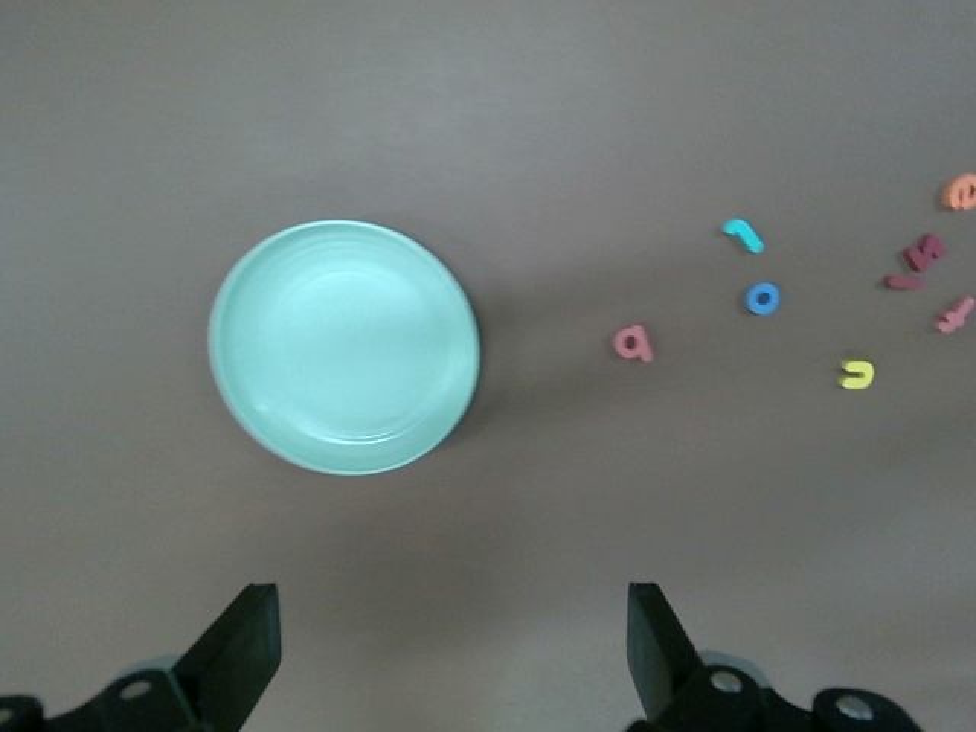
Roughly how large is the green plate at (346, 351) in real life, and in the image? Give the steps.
Physical size ≈ 20.0 cm
Edges: (209, 347), (479, 347)
Size in pixels = 479 - 209 = 270 px
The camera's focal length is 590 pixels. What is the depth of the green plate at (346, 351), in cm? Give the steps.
Distance = focal length · physical size / size in pixels = 590 · 20.0 / 270 = 43.7 cm
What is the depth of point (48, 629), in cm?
52.9
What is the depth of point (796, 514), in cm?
52.7
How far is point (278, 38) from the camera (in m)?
0.41
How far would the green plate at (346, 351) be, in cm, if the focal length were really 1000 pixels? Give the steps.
Distance = focal length · physical size / size in pixels = 1000 · 20.0 / 270 = 74.1 cm
